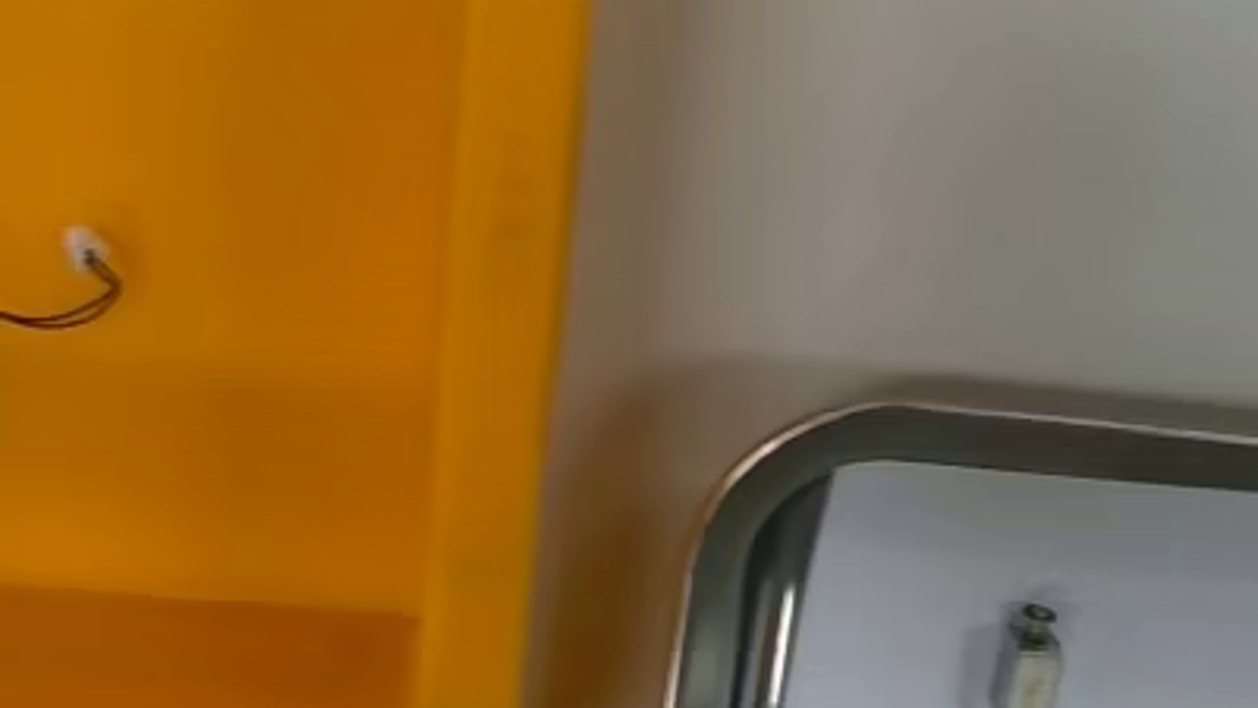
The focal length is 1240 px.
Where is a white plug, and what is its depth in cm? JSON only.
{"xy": [1029, 671], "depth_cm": 26.9}
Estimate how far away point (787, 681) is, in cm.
27.3
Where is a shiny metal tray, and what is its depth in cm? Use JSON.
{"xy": [746, 580], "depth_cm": 24.8}
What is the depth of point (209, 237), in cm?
24.1
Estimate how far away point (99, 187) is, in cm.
23.7
